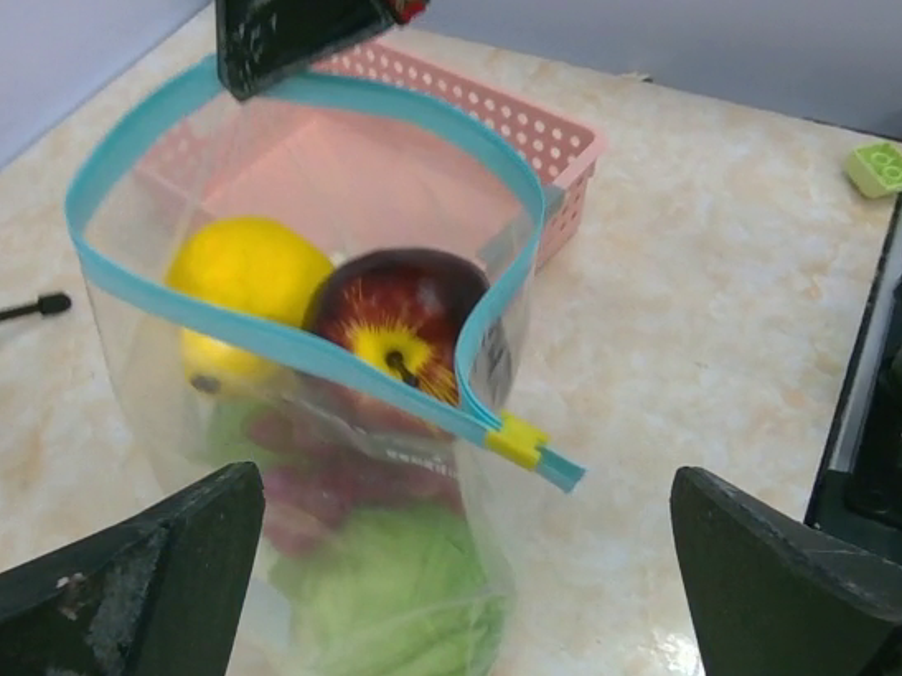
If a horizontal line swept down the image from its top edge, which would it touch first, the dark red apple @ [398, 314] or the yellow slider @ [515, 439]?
the dark red apple
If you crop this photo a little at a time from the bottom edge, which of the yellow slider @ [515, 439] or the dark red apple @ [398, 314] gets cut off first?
the yellow slider
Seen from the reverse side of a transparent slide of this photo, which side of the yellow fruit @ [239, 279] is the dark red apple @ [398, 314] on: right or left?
left
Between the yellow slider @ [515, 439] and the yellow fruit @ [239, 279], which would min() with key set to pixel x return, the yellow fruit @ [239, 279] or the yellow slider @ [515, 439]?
the yellow fruit
